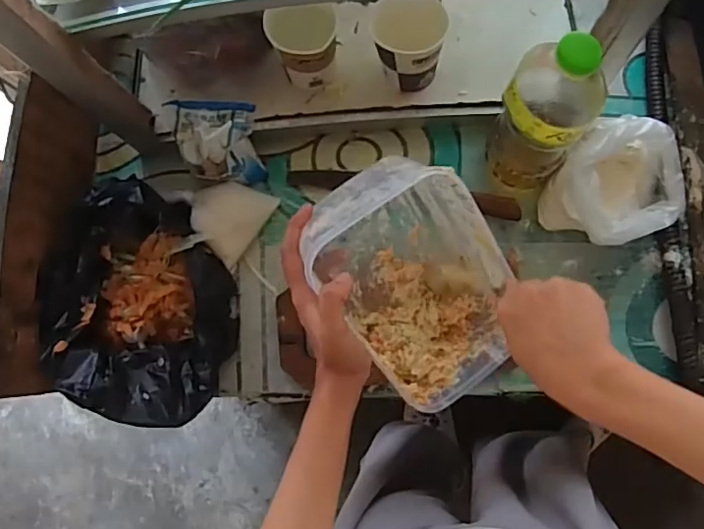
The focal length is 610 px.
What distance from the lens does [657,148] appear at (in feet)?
1.790

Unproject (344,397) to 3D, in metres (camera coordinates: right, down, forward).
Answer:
(-0.006, 0.099, 0.442)

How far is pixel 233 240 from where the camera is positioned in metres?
0.613

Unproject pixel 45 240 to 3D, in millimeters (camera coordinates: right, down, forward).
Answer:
(-305, -26, 545)

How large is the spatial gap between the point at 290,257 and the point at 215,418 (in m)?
1.100

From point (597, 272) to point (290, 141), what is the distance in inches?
14.13

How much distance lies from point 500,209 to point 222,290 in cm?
29.5

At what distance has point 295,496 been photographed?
0.407m

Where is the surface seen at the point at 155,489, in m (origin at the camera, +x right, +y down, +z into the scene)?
(-0.526, 0.578, 1.445)

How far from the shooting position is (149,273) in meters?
0.582

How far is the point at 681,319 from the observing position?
57.0cm

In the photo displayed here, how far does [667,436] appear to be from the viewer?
321 millimetres

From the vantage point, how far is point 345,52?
0.622 m

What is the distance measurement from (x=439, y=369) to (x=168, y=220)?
0.304 metres

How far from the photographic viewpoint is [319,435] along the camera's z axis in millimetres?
426

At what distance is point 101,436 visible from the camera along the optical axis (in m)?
1.448
